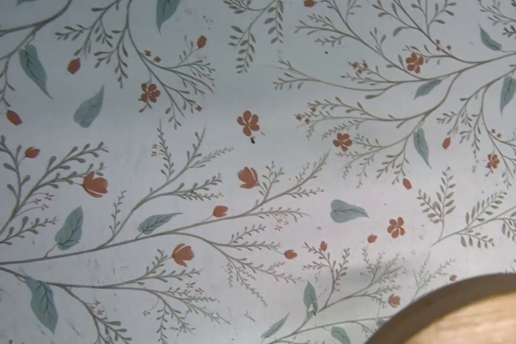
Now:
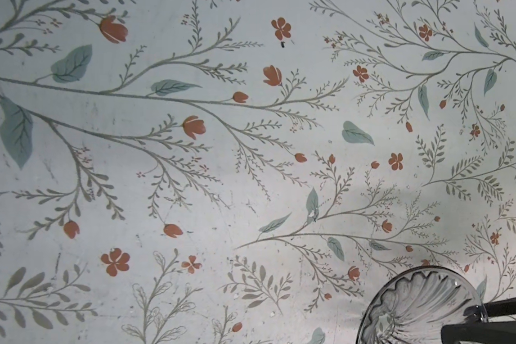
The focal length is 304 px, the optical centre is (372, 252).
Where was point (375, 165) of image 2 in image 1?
[372, 238]
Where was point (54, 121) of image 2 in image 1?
[67, 285]
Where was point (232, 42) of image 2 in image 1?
[202, 156]
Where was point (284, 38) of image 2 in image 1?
[252, 132]
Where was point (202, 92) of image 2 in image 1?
[184, 218]
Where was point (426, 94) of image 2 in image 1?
[424, 138]
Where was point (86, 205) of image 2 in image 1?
out of view
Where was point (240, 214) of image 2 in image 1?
[240, 325]
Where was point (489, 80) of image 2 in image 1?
[506, 92]
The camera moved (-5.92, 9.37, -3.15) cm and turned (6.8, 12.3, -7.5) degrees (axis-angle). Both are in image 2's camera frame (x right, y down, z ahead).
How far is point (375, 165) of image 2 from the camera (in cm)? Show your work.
Same point in image 1: (372, 238)
Lens distortion: small, but non-square pixels can throw off triangulation
Depth: about 28.8 cm
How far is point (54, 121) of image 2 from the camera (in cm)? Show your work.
Same point in image 1: (67, 285)
Lens distortion: small, but non-square pixels can throw off triangulation
Depth: about 19.8 cm
